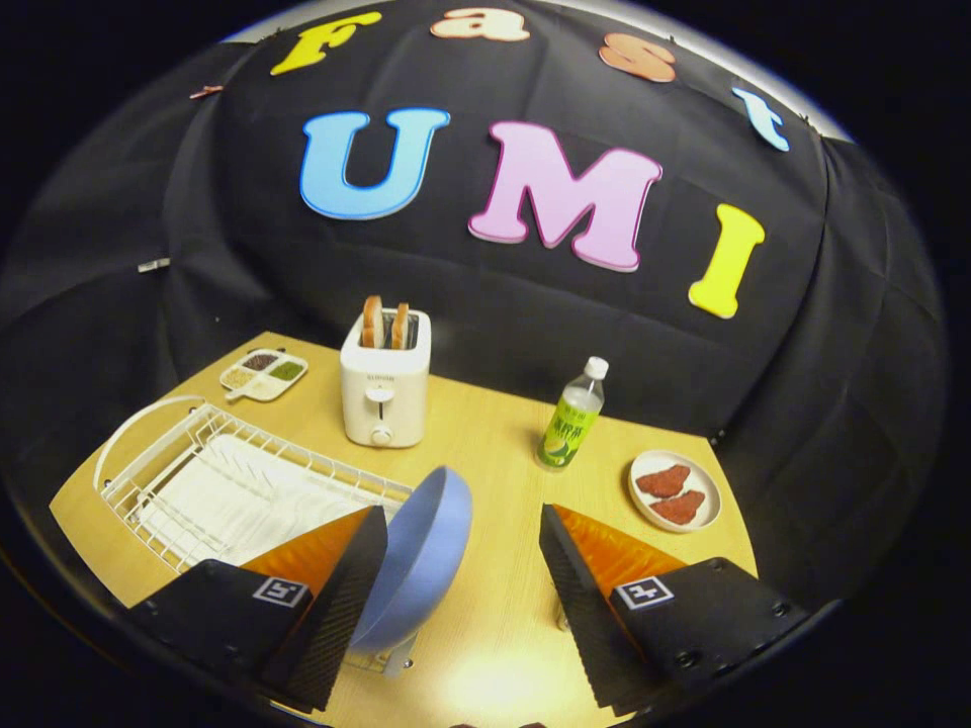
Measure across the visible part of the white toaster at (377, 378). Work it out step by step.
Actual span ~ 11.5 cm
Endpoints: (341, 378), (427, 378)
Span in pixels = 427 - 341 = 86 px
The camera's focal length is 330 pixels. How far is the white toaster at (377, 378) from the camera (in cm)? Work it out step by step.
Depth = focal length * actual span / span in pixels = 330 * 11.5 / 86 = 44.1 cm
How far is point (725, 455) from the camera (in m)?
0.778
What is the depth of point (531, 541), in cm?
37.9
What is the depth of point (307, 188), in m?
0.526
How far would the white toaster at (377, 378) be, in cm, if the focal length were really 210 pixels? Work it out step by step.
Depth = focal length * actual span / span in pixels = 210 * 11.5 / 86 = 28.1 cm
